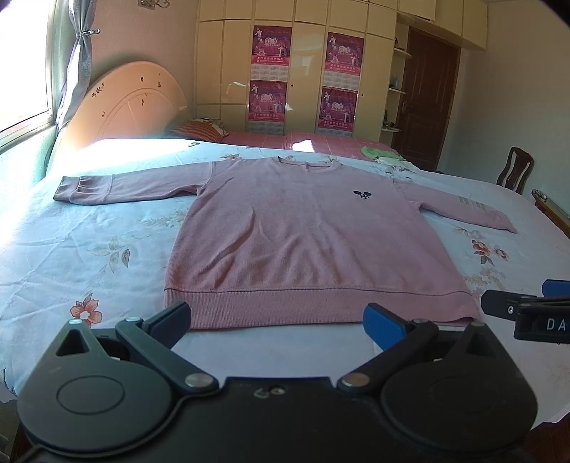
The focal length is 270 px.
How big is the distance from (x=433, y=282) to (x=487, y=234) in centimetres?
32.6

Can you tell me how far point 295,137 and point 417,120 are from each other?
6.567ft

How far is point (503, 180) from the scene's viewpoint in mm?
1981

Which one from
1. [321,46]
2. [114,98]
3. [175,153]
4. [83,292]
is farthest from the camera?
[321,46]

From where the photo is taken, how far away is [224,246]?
39.7cm

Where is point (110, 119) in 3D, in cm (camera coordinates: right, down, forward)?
(-87.5, -64.0, 107.0)

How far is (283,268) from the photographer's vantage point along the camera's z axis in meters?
0.371

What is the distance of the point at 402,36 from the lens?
217.1 cm

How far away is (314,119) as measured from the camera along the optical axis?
2.536m

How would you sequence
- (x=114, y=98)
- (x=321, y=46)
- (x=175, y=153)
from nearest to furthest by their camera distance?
(x=175, y=153) → (x=114, y=98) → (x=321, y=46)

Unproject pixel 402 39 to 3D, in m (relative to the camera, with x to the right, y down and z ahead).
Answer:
(1.457, -2.402, 2.203)

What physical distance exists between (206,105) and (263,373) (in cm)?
277.3

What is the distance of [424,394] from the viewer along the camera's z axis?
5.0cm

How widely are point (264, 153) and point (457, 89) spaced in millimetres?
3466

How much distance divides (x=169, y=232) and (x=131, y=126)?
1.302m

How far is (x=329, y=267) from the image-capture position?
377 mm

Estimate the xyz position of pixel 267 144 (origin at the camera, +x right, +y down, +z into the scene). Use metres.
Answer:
(-0.089, -0.738, 1.907)

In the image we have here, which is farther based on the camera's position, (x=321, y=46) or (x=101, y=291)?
(x=321, y=46)

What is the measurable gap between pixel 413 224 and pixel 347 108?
95.27 inches

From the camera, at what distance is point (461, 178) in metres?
0.809

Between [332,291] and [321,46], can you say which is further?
[321,46]

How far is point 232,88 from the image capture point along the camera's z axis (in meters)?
2.332
